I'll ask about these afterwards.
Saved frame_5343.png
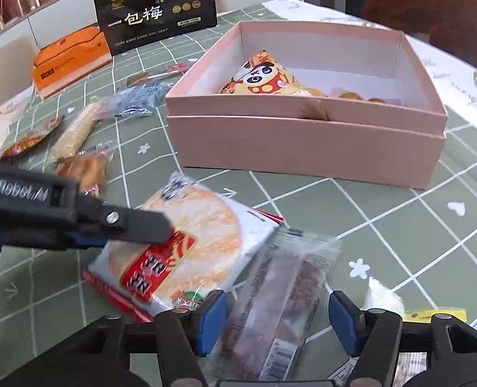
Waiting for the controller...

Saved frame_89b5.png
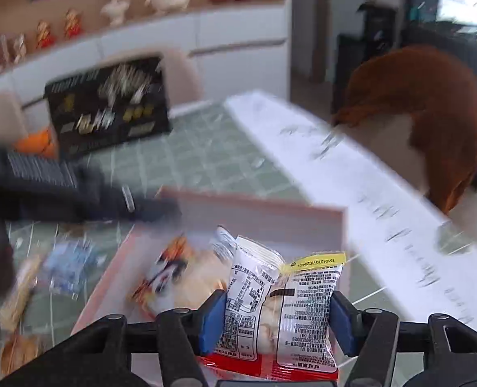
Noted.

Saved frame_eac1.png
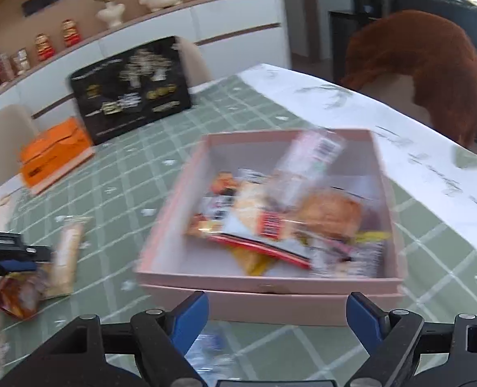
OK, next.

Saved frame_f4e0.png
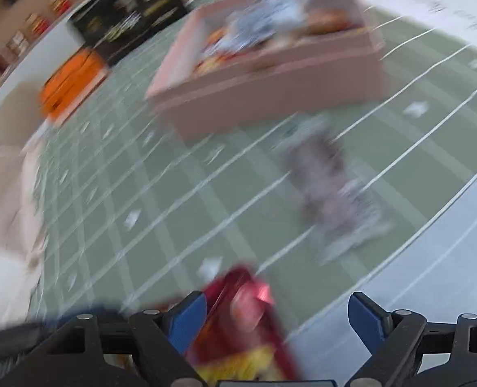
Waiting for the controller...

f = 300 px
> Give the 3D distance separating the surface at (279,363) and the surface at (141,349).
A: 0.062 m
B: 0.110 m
B
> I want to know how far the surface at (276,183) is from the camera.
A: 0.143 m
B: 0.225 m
B
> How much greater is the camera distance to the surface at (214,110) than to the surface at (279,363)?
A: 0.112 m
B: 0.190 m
A
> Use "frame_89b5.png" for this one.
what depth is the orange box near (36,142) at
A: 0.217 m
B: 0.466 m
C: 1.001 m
B
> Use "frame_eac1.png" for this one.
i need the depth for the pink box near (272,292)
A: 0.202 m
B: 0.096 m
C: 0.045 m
A
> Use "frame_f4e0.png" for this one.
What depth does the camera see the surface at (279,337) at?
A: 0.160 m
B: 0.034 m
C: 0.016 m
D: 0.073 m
A
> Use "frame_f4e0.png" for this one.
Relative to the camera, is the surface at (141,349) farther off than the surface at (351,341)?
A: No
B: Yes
A
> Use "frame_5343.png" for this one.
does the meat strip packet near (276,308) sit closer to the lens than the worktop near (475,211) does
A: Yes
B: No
A
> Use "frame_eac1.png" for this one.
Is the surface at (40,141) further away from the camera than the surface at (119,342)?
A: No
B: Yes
B
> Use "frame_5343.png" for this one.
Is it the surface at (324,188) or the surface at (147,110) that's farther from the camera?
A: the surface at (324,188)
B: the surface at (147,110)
B
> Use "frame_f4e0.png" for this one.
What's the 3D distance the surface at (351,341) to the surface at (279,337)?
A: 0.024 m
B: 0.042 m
B
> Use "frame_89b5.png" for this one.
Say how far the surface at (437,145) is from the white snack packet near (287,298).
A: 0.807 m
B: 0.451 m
A
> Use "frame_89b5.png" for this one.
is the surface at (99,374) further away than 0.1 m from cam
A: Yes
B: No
B
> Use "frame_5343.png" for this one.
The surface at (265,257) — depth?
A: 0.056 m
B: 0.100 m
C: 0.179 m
C
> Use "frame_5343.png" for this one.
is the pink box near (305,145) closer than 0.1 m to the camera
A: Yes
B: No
B
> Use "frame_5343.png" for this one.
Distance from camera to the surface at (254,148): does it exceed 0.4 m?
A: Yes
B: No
B
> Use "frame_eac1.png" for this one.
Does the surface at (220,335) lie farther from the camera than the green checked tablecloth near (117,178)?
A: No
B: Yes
A
